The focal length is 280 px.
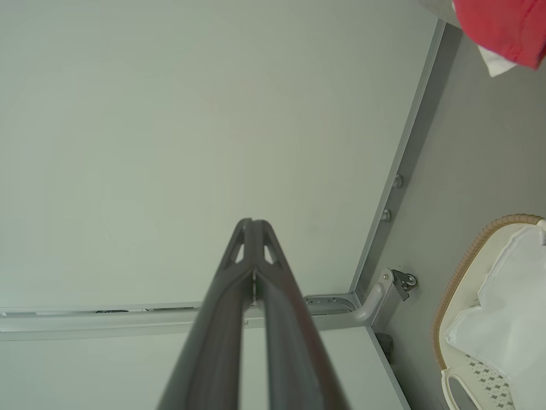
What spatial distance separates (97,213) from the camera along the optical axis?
635 mm

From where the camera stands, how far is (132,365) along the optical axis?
66.6 cm

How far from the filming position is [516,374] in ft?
1.42

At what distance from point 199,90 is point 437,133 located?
549 millimetres

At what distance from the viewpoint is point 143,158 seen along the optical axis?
1.947 feet

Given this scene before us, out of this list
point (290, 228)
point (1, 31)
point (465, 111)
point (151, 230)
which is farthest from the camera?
point (290, 228)

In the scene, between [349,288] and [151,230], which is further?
[349,288]

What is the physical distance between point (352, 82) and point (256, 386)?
73.4 centimetres

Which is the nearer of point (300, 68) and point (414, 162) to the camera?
point (300, 68)

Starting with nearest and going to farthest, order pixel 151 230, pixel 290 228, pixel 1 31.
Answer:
pixel 1 31
pixel 151 230
pixel 290 228

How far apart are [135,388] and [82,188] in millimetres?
487

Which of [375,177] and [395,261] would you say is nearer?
[375,177]

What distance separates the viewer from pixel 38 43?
0.44 metres

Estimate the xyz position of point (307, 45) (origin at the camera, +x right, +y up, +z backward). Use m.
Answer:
(0.067, 0.312, -0.551)

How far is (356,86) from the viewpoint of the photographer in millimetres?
609

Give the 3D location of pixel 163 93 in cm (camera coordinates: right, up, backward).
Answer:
(-21.8, 22.3, -53.5)

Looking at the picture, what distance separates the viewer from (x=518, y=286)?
0.42 metres

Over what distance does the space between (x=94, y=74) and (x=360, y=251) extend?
816 millimetres

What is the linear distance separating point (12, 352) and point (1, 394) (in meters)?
0.11

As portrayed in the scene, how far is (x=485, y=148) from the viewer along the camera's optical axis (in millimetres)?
564

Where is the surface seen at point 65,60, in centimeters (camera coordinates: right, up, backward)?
(-37.8, 26.5, -46.4)

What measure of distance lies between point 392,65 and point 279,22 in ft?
0.83

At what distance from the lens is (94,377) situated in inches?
24.70
